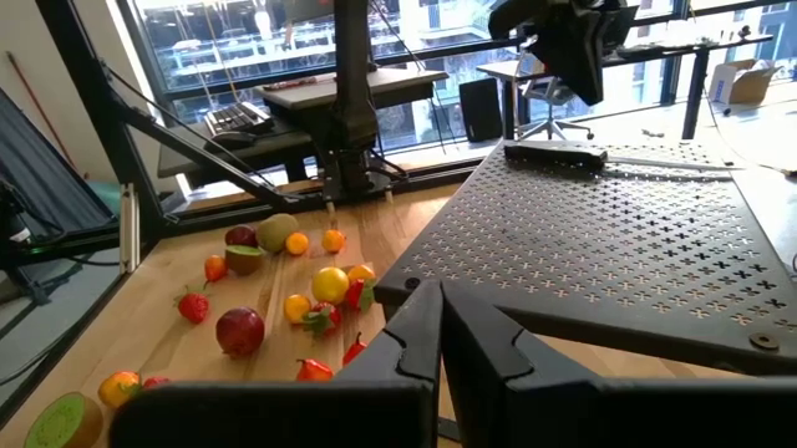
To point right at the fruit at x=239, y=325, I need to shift 178 millimeters to the left and 176 millimeters down.
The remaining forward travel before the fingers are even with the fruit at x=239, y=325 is 242 millimeters.
